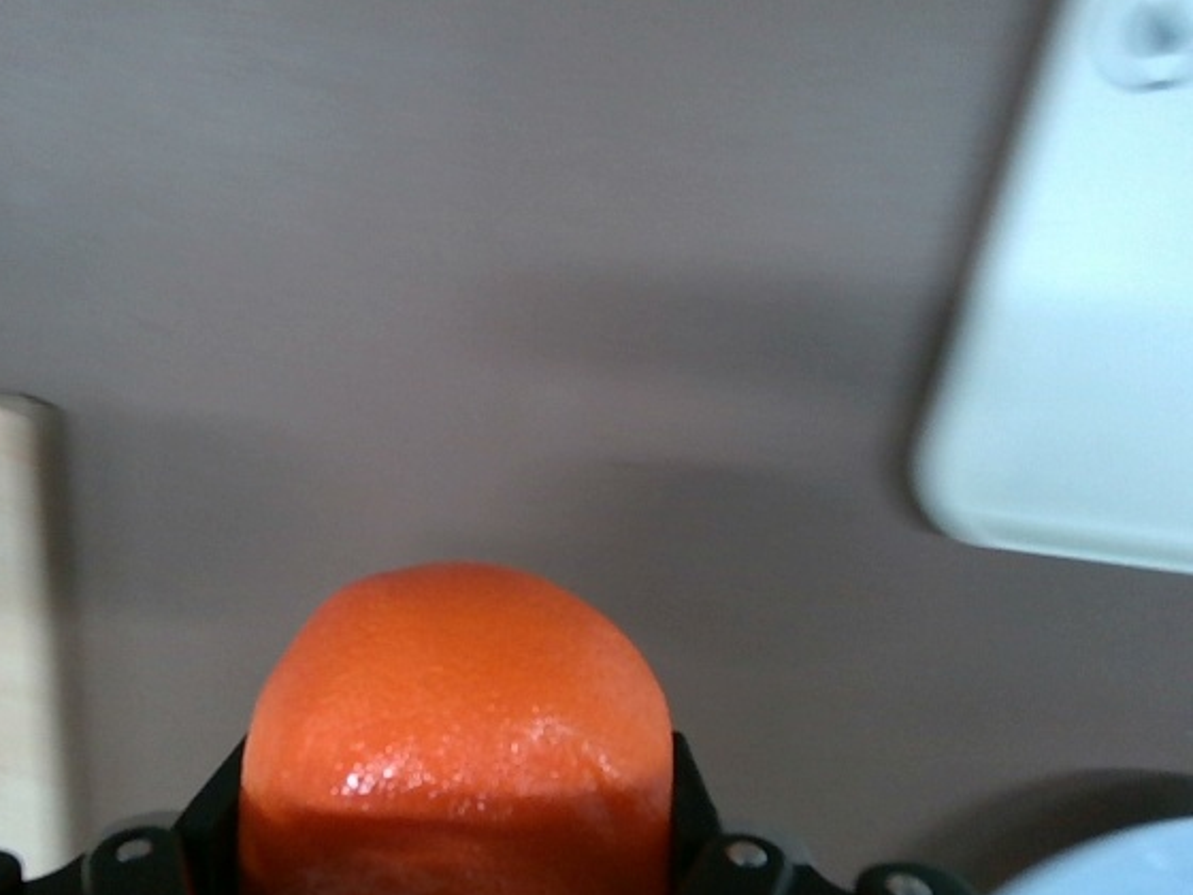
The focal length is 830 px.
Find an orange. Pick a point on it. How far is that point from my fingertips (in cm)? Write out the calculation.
Where the fingertips would meet: at (466, 792), depth ≈ 16.4 cm
Orange: at (456, 770), depth ≈ 11.7 cm
Forward = object depth − fingertip depth = 11.7 − 16.4 = -4.7 cm
Right of the fingertips ≈ 0.2 cm
Down from the fingertips ≈ -2.1 cm
Straight-line distance = √(forward² + right² + down²) = √((-4.7)² + 0.2² + (-2.1)²) = 5.2 cm
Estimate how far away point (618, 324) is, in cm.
27.8
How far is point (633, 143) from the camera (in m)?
0.260
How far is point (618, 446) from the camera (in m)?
0.292
